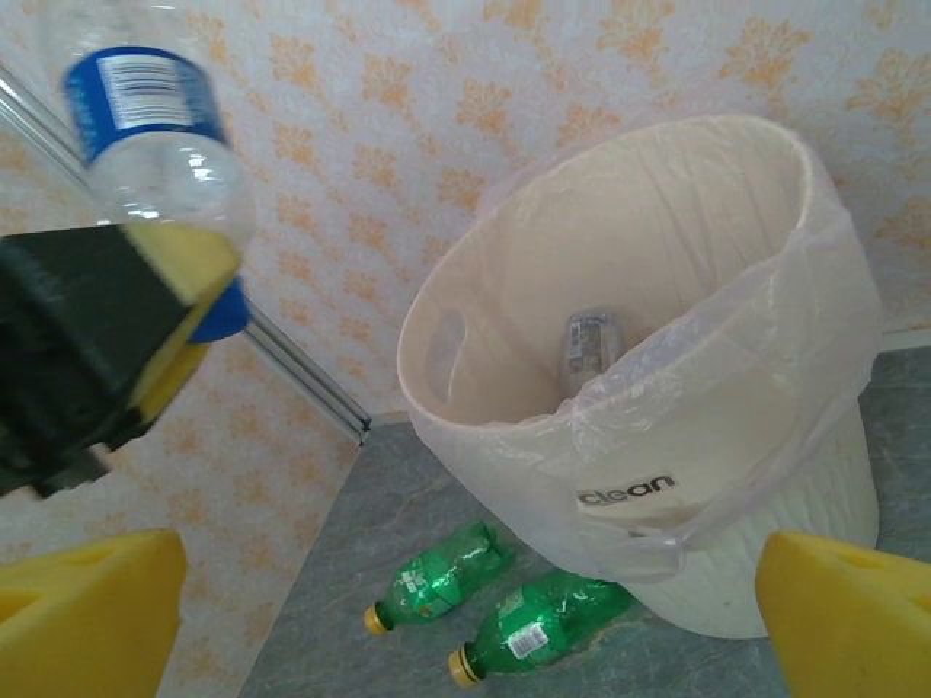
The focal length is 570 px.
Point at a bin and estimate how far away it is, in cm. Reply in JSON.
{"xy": [706, 226], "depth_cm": 42.7}
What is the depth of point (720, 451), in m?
0.249
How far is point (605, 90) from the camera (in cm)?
46.4
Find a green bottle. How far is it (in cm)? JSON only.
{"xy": [560, 610], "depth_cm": 46.3}
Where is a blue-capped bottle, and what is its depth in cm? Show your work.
Position in the image: (127, 64)
Endpoints: (83, 147), (216, 100)
Size in the image = sqrt((216 - 83)**2 + (147 - 100)**2) = 141 px
Real size ~ 5.3 cm
Depth = focal length * real size / size in the image = 570 * 5.3 / 141 = 21.4 cm
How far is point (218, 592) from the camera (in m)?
0.752
